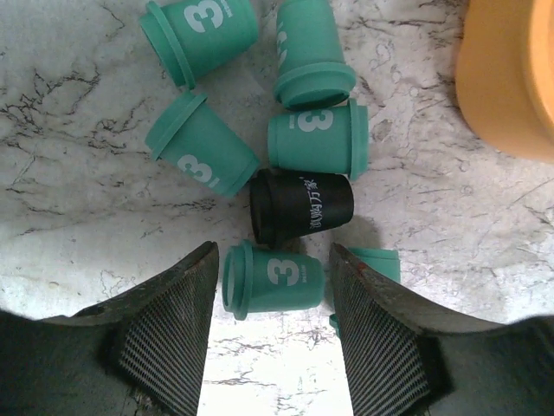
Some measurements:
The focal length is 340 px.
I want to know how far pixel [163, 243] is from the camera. 6.8 in
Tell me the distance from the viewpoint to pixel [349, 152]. 5.5 in
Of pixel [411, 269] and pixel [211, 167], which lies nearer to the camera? Pixel [211, 167]
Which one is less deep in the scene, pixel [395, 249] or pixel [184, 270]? Pixel [184, 270]
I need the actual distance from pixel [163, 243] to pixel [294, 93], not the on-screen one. 3.8 in
